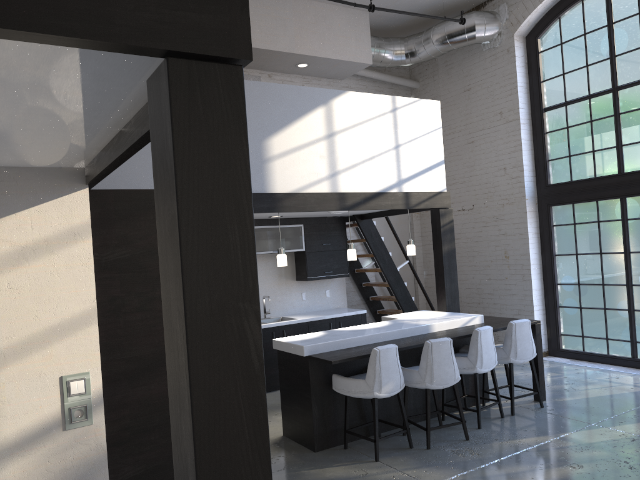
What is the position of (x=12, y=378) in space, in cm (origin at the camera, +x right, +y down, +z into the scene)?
(-140, 59, 251)

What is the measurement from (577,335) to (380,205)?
12.6ft

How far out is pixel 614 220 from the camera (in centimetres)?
729

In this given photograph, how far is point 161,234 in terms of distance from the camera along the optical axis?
1169 mm

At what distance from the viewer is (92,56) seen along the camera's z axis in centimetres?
128

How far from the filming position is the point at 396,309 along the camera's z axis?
9772mm

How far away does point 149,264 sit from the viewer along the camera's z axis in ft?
9.60

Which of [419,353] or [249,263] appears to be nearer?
[249,263]

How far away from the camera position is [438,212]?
6625 mm

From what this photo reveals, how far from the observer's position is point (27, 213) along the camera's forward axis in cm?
257

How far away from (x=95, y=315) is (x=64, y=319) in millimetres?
140

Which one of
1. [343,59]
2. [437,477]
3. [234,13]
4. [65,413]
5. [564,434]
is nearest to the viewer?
[234,13]

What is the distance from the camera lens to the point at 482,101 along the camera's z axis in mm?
8661

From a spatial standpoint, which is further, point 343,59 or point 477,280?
point 477,280

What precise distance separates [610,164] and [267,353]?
5138 millimetres

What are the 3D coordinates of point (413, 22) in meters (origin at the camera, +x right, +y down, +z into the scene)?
(1.53, -3.71, 9.09)

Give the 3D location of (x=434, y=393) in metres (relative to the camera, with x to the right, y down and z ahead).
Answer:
(1.10, 1.40, 5.34)

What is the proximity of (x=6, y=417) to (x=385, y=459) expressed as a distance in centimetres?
311

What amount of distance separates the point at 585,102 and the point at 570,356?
3538mm

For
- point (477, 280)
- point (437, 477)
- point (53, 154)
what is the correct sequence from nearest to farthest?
point (53, 154) < point (437, 477) < point (477, 280)

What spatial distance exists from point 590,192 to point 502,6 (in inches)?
121

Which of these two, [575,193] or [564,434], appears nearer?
[564,434]

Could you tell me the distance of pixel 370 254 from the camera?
8658mm
